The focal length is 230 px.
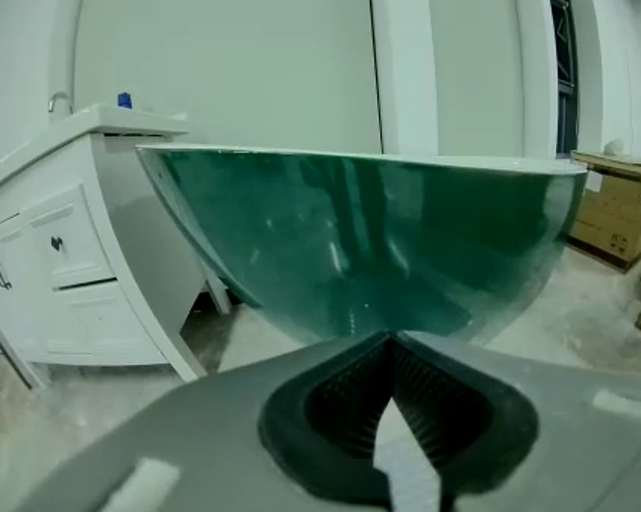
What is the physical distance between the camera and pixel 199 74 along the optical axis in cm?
80.4

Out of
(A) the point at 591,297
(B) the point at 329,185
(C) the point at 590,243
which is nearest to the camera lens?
(B) the point at 329,185

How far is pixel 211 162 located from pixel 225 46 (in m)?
1.033

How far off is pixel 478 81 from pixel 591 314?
1.256 m

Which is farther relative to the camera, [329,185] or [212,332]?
[212,332]

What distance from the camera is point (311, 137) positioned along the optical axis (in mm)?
951

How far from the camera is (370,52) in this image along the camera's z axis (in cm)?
77.9

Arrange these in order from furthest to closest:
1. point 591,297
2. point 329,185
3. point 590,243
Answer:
1. point 590,243
2. point 591,297
3. point 329,185

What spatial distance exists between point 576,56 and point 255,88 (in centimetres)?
235.9

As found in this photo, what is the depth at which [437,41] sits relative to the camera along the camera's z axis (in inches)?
28.06

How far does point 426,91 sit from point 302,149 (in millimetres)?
608

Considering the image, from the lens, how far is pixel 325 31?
0.735 meters

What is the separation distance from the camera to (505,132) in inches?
35.75

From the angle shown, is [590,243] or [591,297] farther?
[590,243]

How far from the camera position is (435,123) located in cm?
79.2

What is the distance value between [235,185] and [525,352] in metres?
0.829

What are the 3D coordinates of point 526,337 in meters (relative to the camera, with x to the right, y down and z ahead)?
(0.634, 0.299, 0.540)

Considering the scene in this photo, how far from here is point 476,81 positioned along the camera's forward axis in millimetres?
789

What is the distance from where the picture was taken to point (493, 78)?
2.531 feet

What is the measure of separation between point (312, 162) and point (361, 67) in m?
0.998

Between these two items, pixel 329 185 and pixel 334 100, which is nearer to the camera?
pixel 329 185

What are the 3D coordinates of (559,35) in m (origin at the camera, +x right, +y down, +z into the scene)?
(1.691, -1.654, 0.588)

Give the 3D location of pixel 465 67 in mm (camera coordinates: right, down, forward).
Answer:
(694, -970, 761)
